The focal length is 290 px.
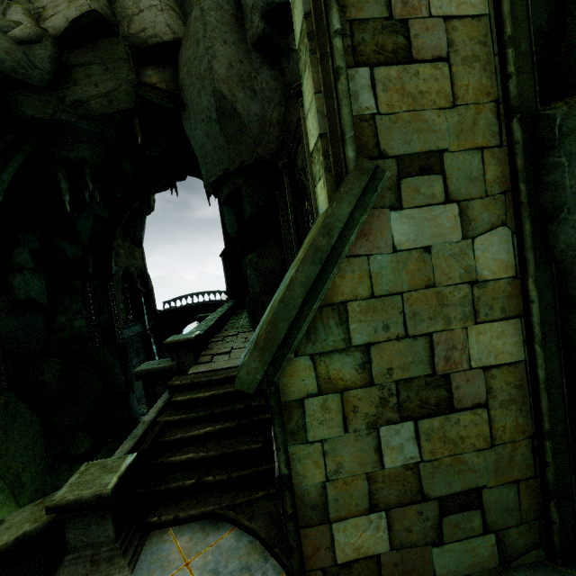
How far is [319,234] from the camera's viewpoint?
8.26ft

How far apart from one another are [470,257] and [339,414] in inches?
76.0

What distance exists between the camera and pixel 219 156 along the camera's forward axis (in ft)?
40.0

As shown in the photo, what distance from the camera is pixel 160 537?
15.4 feet

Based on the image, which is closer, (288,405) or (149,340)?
(288,405)

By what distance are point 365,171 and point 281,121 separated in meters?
10.9

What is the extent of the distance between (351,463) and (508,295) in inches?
87.0

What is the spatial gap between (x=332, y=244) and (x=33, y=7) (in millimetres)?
17839

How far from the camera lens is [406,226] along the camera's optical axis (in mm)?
2674

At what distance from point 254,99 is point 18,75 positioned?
8925mm

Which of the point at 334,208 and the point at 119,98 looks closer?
the point at 334,208

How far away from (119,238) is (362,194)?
28.5 m

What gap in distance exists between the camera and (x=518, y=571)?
286 centimetres

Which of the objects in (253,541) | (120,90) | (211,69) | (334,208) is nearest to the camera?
(334,208)

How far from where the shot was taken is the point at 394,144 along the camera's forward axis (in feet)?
8.64

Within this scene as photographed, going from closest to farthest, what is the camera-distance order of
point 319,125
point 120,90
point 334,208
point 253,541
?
1. point 334,208
2. point 319,125
3. point 253,541
4. point 120,90

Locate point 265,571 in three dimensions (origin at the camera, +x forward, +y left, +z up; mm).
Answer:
(3916, 300, -3849)

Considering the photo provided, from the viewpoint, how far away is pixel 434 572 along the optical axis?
2834 mm

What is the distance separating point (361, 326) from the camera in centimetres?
267

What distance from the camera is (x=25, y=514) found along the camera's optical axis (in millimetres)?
4398

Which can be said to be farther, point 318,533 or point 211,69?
point 211,69

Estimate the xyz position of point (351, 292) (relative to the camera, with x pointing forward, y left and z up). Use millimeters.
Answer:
(2648, -583, -46)

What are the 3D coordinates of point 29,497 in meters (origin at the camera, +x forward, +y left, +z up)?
(12.03, 10.81, -8.74)
